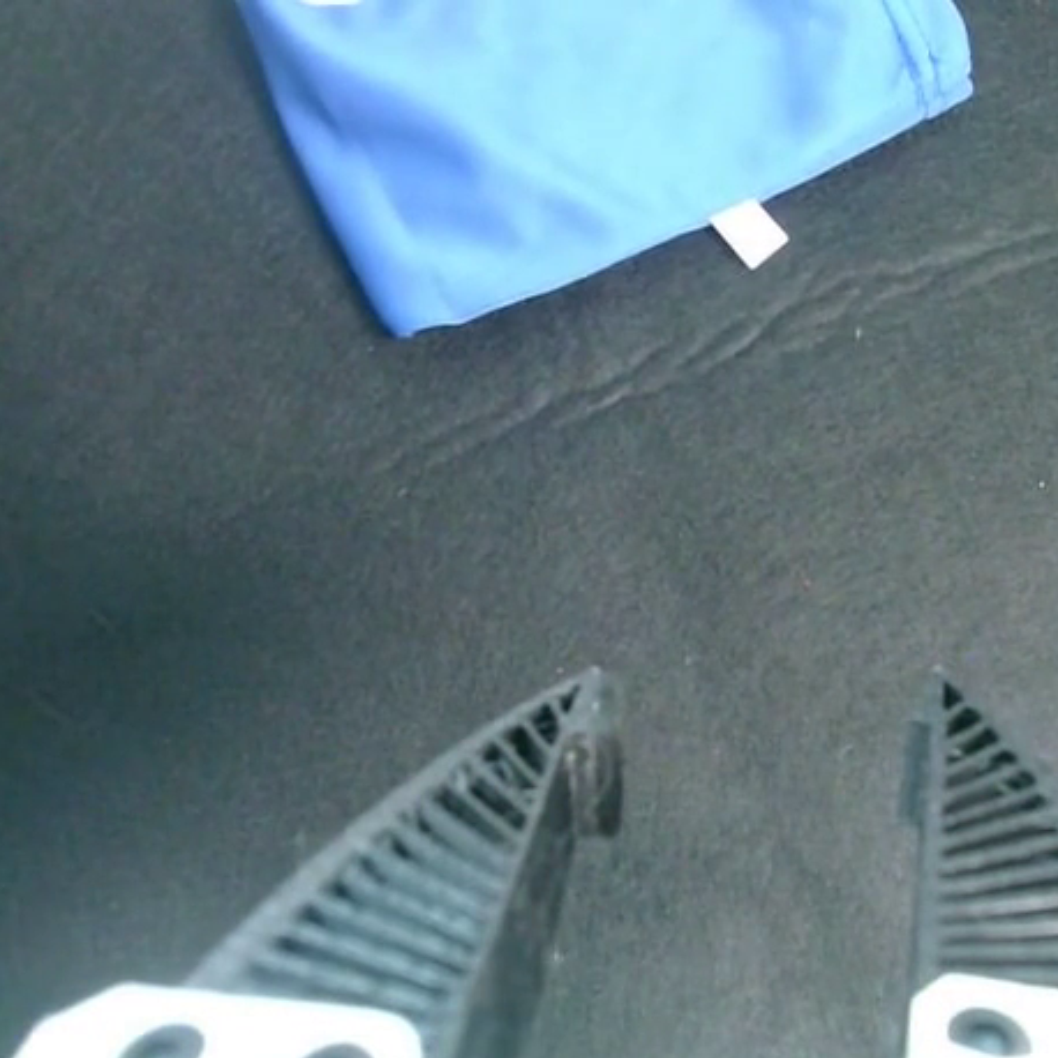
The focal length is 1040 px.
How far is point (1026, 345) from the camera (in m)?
0.29
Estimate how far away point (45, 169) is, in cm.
29.1
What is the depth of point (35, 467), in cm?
27.7
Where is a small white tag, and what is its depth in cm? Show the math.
Position in the image: (744, 225)
Edges: (731, 208), (771, 255)
Span in the image = sqrt((771 - 731)^2 + (255 - 208)^2) = 62 px
Actual span ≈ 1.7 cm
Depth = focal length * actual span / span in the image = 1040 * 1.7 / 62 = 28.5 cm
